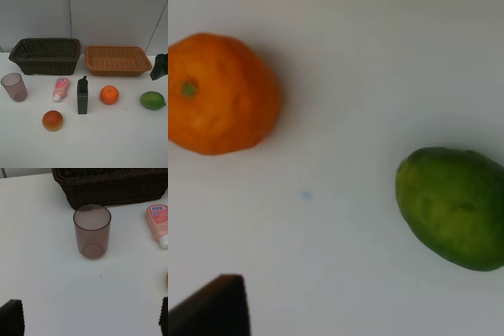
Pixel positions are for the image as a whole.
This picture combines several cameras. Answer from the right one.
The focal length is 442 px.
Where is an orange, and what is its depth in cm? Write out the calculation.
Location: (222, 91)
Opposite edges: (224, 36), (224, 153)
Size in the image = 153 - 36 = 117 px
Physical size ≈ 6.5 cm
Depth = focal length × physical size / size in the image = 442 × 6.5 / 117 = 24.6 cm
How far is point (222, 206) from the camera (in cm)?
29.5
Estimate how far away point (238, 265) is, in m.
0.29
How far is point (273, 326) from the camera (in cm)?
29.6
